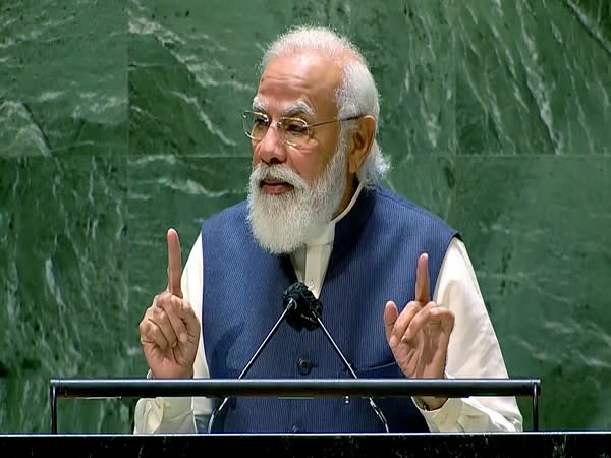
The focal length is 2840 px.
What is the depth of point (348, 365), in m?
6.797
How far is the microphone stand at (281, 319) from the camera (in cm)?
642.4
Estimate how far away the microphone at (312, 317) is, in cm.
653.9
